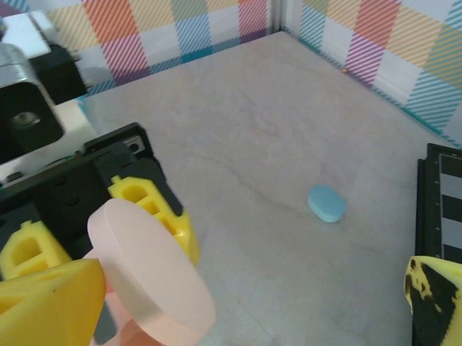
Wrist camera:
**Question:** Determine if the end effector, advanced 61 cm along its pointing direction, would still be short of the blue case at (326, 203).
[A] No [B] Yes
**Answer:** [A] No

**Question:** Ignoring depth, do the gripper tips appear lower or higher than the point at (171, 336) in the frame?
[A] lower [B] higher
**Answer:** [B] higher

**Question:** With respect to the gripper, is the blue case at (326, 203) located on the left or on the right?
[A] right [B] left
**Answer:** [A] right

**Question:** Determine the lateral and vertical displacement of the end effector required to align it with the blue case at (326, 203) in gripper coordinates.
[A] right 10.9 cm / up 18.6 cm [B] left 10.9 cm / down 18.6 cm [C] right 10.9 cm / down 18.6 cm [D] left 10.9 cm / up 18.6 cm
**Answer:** [C] right 10.9 cm / down 18.6 cm

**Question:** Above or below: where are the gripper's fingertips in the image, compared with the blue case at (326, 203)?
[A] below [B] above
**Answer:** [A] below

